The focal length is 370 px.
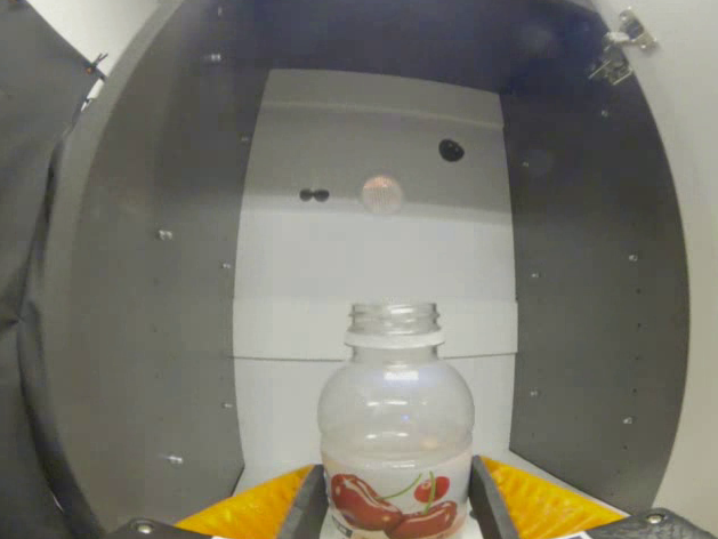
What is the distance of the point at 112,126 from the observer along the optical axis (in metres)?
0.15

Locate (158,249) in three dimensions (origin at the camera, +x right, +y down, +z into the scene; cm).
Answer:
(-14.3, -1.6, 23.0)

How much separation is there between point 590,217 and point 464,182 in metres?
0.23

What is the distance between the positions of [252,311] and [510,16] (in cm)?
54.7

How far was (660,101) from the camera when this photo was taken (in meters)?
0.21

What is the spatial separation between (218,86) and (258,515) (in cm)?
37.8

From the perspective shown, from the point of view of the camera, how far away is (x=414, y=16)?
369 millimetres

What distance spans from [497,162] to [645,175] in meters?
0.31

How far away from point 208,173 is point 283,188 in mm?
159

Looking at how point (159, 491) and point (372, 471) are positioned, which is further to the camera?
point (159, 491)

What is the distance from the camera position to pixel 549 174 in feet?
1.35

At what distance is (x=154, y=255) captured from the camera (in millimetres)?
226

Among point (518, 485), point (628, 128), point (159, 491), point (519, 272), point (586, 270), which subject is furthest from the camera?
point (519, 272)

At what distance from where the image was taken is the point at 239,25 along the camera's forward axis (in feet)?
1.00

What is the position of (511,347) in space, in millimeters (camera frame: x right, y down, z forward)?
(217, 128, 478)

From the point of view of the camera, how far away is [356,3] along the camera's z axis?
34.9 centimetres

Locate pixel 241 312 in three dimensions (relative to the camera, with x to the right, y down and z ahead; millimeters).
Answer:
(-148, 60, 437)

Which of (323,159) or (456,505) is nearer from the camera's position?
(456,505)

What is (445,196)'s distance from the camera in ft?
1.69

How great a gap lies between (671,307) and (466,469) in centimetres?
23.8

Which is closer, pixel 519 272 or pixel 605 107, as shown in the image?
pixel 605 107

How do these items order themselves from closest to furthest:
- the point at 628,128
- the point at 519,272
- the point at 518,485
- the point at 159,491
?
the point at 518,485 → the point at 159,491 → the point at 628,128 → the point at 519,272

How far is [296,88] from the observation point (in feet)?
1.66
